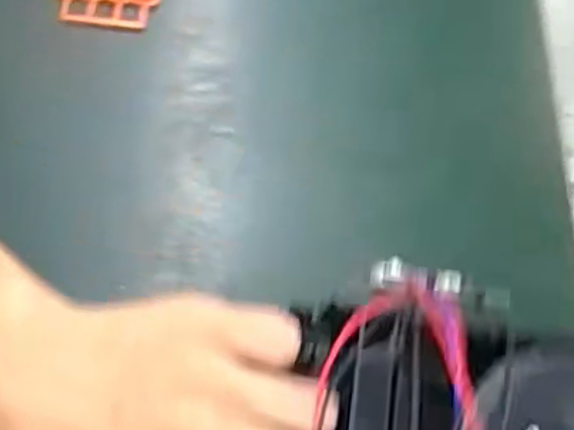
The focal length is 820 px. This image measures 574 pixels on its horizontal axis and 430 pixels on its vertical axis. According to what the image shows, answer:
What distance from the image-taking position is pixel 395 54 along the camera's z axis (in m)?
0.435

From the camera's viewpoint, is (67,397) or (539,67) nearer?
(67,397)

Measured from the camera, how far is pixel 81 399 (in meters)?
0.250

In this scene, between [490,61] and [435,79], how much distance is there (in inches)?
1.19

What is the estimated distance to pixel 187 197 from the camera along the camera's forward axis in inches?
15.70

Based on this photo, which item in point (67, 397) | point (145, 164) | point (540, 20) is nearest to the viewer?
point (67, 397)

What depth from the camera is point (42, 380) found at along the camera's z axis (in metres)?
0.252

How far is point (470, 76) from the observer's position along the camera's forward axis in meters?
0.431

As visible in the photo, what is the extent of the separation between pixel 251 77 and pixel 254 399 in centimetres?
20.5

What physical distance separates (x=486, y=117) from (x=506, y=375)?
0.605 ft

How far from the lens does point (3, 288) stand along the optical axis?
268mm

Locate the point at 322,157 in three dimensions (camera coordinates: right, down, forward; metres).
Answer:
(0.017, -0.029, 0.414)

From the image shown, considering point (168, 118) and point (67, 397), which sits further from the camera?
point (168, 118)

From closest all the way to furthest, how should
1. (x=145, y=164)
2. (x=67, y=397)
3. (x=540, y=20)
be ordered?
(x=67, y=397) < (x=145, y=164) < (x=540, y=20)

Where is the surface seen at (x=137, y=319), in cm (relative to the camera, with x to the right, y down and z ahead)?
(-4.9, 3.4, 26.5)

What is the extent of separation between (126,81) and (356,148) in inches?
4.81

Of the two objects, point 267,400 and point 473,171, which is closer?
point 267,400

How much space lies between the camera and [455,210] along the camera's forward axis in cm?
40.7

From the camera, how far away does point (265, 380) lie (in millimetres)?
267

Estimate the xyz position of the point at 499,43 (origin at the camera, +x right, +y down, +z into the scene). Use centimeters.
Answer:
(10.8, -9.0, 44.1)

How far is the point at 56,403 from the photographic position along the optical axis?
9.85 inches

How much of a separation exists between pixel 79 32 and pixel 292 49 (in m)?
0.113

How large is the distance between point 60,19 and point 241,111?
0.109m
